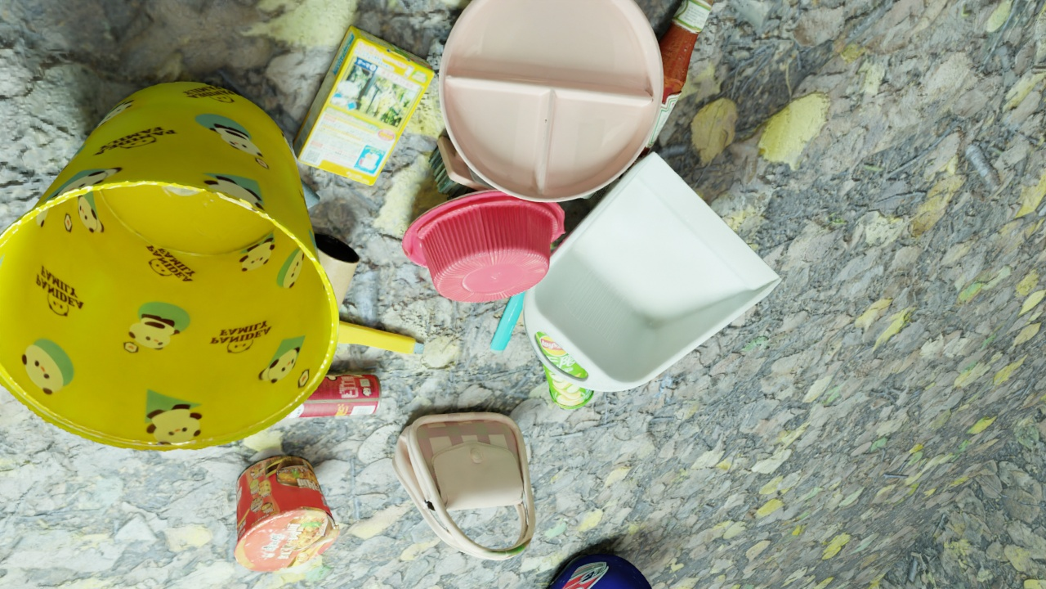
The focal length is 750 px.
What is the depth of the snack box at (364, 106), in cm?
73.9
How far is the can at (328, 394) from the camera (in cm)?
97.2
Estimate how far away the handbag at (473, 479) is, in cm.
109.2
